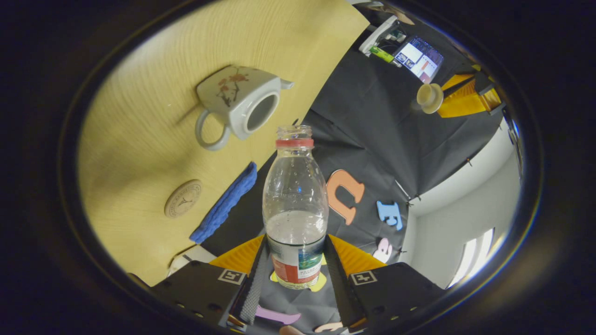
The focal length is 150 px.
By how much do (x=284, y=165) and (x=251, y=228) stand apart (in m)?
0.580

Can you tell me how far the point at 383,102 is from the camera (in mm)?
864

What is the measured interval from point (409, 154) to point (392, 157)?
6.16 inches

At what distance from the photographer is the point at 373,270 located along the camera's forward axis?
0.062 meters

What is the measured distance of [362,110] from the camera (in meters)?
0.821

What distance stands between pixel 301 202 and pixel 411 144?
124.9 cm

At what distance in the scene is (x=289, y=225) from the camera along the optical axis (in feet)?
0.341

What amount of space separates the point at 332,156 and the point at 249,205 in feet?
2.045

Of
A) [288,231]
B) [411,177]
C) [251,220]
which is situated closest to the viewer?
[288,231]

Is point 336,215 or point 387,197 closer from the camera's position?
point 336,215

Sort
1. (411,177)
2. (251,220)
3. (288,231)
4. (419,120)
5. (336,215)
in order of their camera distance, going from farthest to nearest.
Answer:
(411,177) → (419,120) → (336,215) → (251,220) → (288,231)

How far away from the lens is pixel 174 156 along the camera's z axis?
0.385 feet

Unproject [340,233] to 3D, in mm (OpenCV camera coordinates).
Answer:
(236, 406, 770)

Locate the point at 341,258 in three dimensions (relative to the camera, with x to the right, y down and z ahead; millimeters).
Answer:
(31, 72, 88)

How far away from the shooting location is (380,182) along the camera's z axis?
1.138 meters

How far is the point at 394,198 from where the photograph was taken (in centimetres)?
119.4

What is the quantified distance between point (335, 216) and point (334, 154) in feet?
1.495

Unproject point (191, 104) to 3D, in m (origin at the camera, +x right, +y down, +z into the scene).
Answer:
(-0.092, -0.064, 0.090)

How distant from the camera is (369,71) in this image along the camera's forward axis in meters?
0.789

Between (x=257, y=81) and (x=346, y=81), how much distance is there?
3.281ft

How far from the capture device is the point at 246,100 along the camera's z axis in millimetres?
78

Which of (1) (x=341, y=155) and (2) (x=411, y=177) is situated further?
(2) (x=411, y=177)
